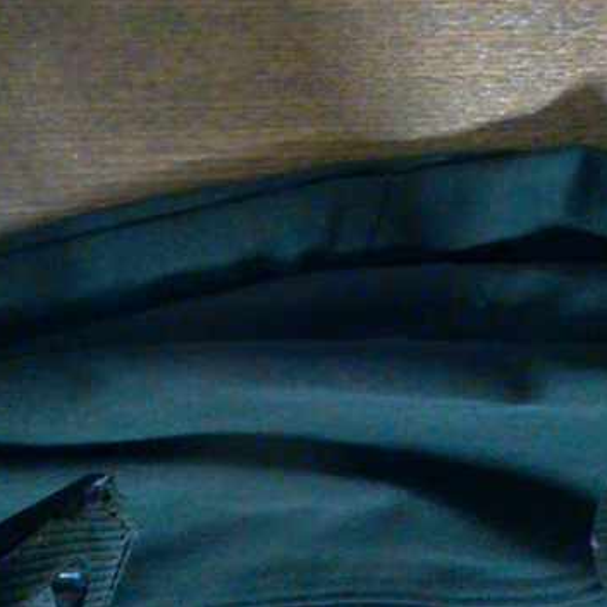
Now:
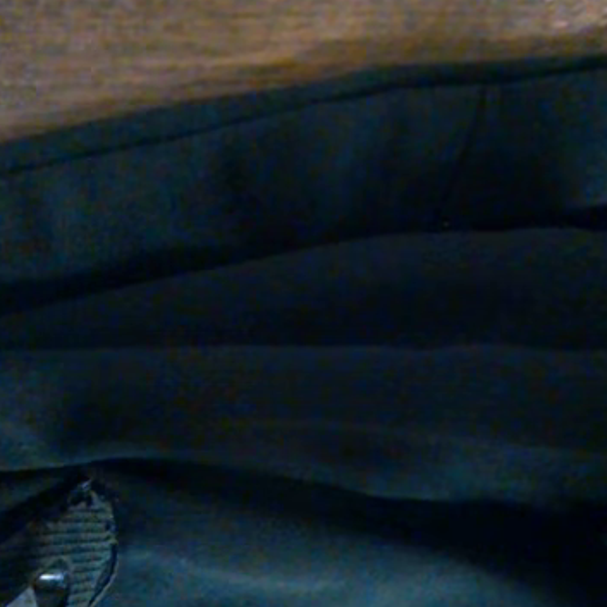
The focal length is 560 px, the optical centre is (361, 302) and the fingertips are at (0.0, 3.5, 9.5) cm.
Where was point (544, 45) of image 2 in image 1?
[435, 143]
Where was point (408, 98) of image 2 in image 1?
[340, 185]
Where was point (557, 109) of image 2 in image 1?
[438, 189]
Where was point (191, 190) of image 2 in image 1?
[202, 244]
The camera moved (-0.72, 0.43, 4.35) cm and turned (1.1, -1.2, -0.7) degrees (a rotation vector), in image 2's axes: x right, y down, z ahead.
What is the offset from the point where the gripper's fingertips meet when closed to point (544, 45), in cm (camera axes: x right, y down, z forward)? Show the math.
Match in image 1: (435, 143)
Lens distortion: small
Without the rotation = (435, 143) rotated by (-1.1, 1.2, 0.7) degrees = (448, 155)
Parallax in y = 155 - 45 = 110 px
Pixels from centre = 155 - 302 = -147 px
Depth = (focal length * move down - pixels from centre * move ahead) / parallax = (560 * 0.43 - (-147) * 4.35) / 110 = (240.8 - (-639.45)) / 110 = 880.25 / 110 = 8.0 cm
Right of the camera = (x - centre x) * depth / focal length = (544 - 361) * 8.0 / 560 = 2.6 cm
Down from the camera = (y - centre y) * depth / focal length = (45 - 302) * 8.0 / 560 = -3.7 cm
Offset = (right, down, depth) - fingertips = (2.6, -3.7, 8.0) - (0.0, 3.5, 9.5) = (2.6, -7.2, -1.5) cm
Between the fingers? no
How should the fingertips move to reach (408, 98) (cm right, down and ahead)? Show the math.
Match in image 1: (340, 185)
Lens distortion: small
Without the rotation = (340, 185) rotated by (-1.1, 1.2, 0.7) degrees = (353, 196)
Parallax in y = 196 - 98 = 98 px
Pixels from centre = 196 - 302 = -106 px
Depth = (focal length * move down - pixels from centre * move ahead) / parallax = (560 * 0.43 - (-106) * 4.35) / 98 = (240.8 - (-461.1)) / 98 = 701.9 / 98 = 7.2 cm
Right of the camera = (x - centre x) * depth / focal length = (408 - 361) * 7.2 / 560 = 0.6 cm
Down from the camera = (y - centre y) * depth / focal length = (98 - 302) * 7.2 / 560 = -2.6 cm
Offset = (right, down, depth) - fingertips = (0.6, -2.6, 7.2) - (0.0, 3.5, 9.5) = (0.6, -6.1, -2.3) cm
Between the fingers? no
